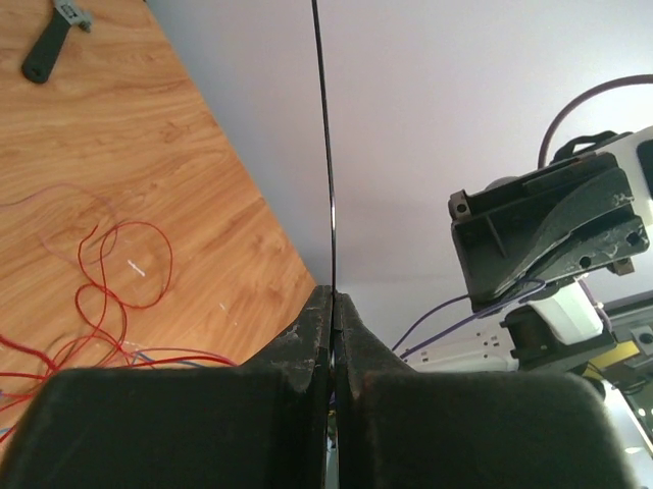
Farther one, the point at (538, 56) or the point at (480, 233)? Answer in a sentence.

The farther one is the point at (538, 56).

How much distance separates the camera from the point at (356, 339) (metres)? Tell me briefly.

Close to 0.095 m.

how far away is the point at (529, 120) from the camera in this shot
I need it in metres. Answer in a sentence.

I'd estimate 0.713 m.

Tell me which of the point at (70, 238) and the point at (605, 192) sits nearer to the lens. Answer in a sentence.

The nearer one is the point at (605, 192).

